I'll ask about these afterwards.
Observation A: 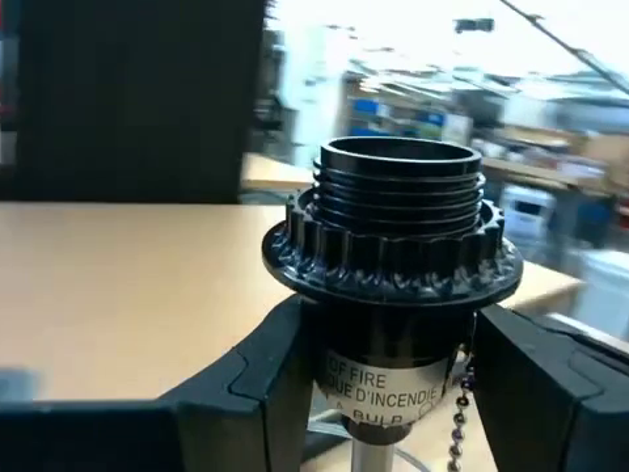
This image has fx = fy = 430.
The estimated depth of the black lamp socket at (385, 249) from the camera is 7.6 cm.
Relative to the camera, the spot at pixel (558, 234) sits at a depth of 220.8 cm.
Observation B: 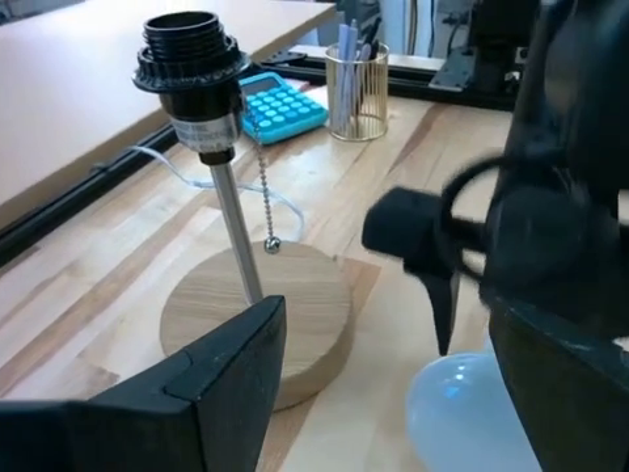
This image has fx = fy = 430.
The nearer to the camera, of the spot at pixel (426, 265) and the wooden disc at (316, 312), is the spot at pixel (426, 265).
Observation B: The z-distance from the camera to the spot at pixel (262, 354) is 8.8 cm.
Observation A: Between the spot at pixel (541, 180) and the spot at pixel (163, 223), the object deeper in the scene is the spot at pixel (541, 180).
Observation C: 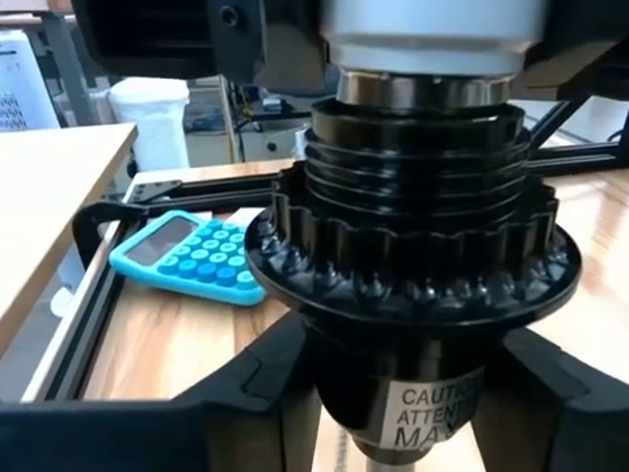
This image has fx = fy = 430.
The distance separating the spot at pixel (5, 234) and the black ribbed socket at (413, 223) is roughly 58.3 cm.
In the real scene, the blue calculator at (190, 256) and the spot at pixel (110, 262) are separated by 7.2 cm, point to point.
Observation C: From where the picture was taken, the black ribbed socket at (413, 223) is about 6.1 cm away.
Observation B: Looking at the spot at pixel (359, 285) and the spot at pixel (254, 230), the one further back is the spot at pixel (254, 230).
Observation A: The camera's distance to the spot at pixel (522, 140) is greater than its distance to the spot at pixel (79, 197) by 158.1 cm.
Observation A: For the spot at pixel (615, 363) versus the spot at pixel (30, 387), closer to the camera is the spot at pixel (30, 387).
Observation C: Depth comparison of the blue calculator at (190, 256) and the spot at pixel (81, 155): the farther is the spot at pixel (81, 155).
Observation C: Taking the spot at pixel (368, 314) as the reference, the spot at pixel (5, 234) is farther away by 45.6 cm.
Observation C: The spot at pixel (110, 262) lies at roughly 40.8 cm from the camera.
